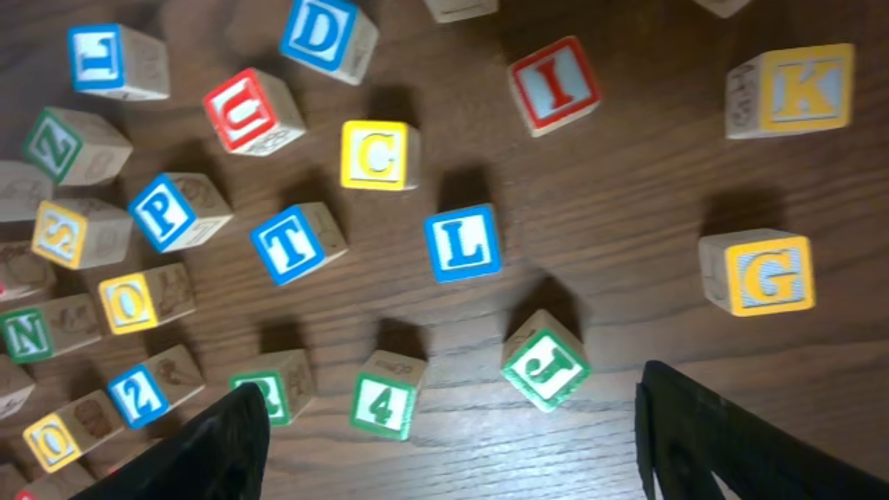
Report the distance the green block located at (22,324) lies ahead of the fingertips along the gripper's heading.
about 13.7 centimetres
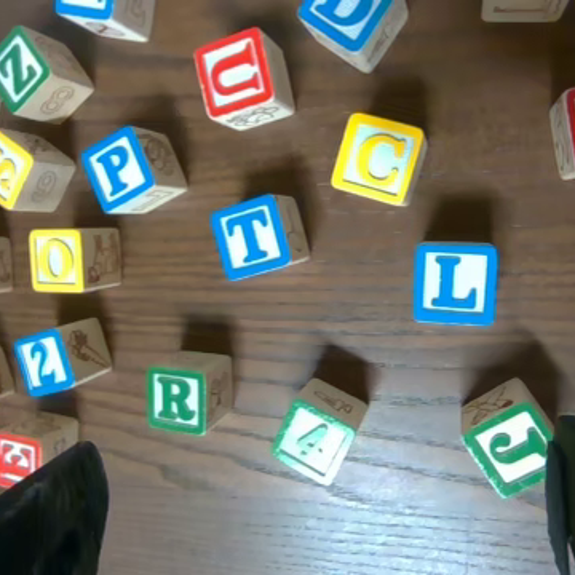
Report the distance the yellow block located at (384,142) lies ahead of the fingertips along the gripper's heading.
about 13.0 centimetres
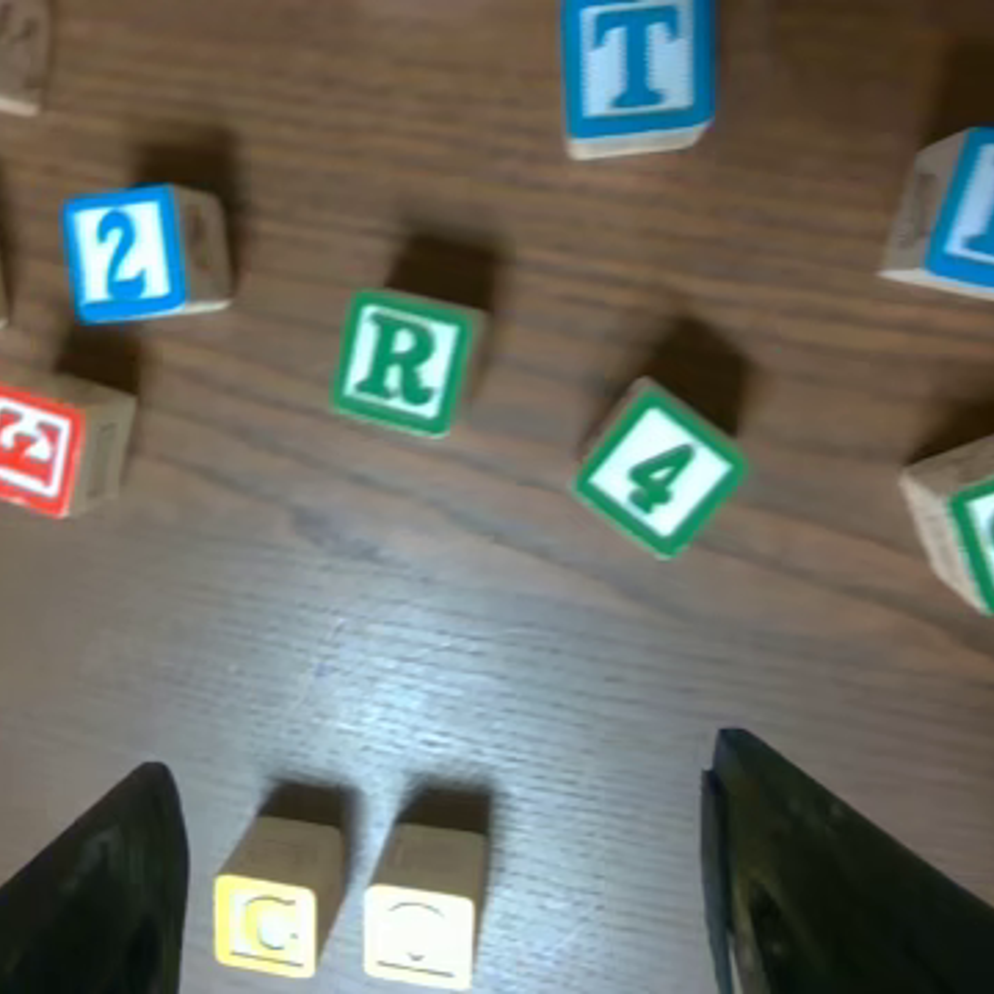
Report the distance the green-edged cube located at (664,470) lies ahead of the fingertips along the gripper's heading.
about 11.7 centimetres
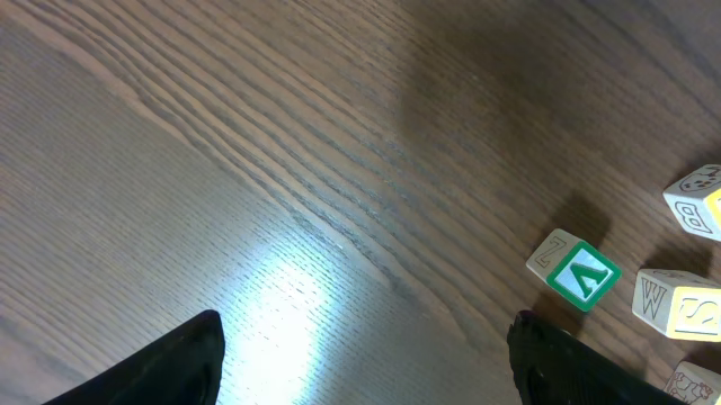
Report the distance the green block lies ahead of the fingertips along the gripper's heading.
about 8.9 centimetres
